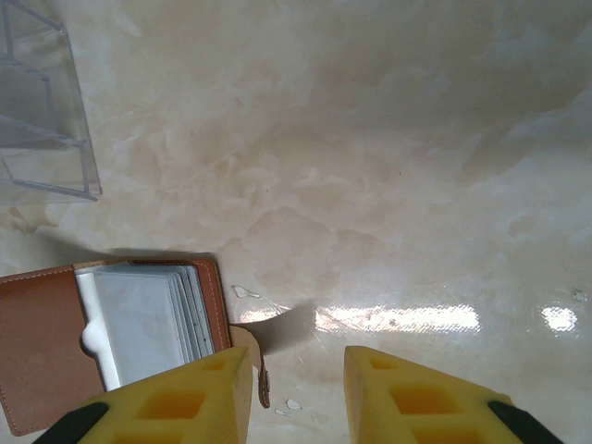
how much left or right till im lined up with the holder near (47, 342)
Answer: left: 156 millimeters
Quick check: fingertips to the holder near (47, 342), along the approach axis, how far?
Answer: approximately 103 millimeters
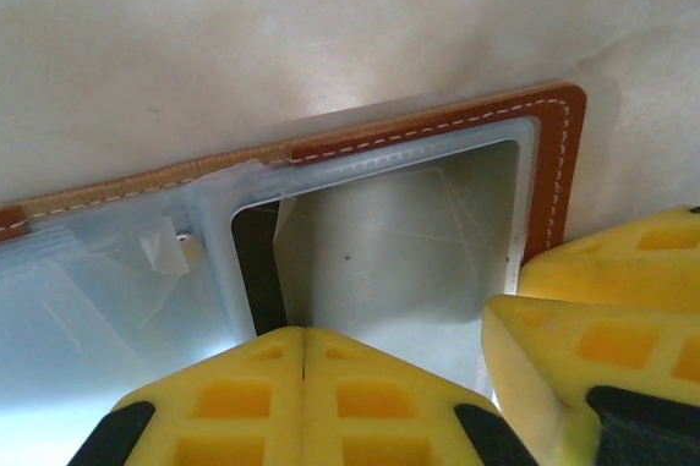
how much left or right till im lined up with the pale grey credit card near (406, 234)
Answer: right: 20 millimeters
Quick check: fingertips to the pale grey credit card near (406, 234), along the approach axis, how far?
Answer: approximately 11 millimeters
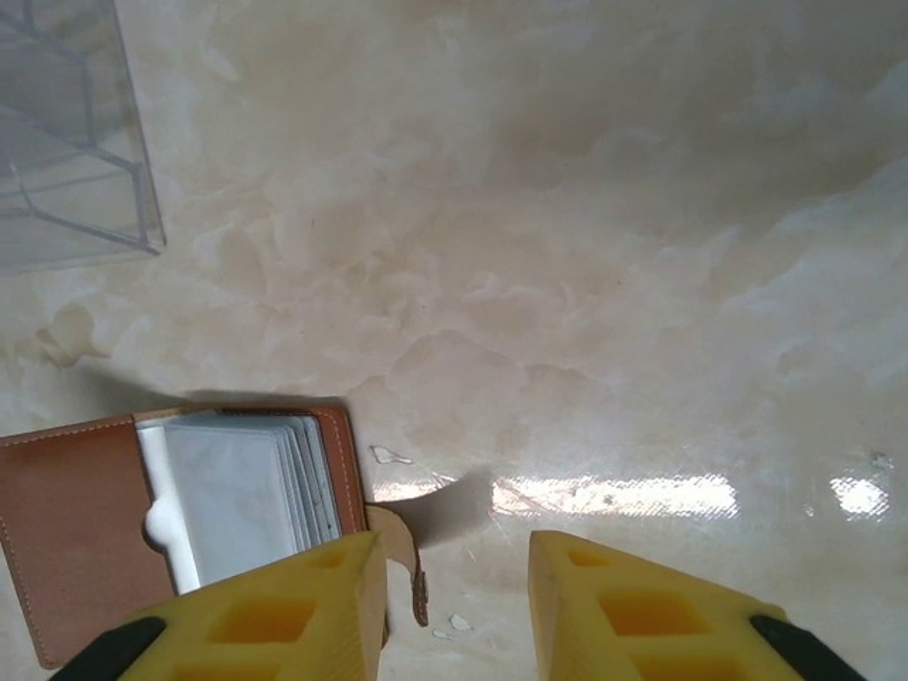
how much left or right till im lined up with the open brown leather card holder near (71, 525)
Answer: left: 160 millimeters
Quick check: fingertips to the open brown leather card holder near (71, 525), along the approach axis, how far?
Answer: approximately 107 millimeters
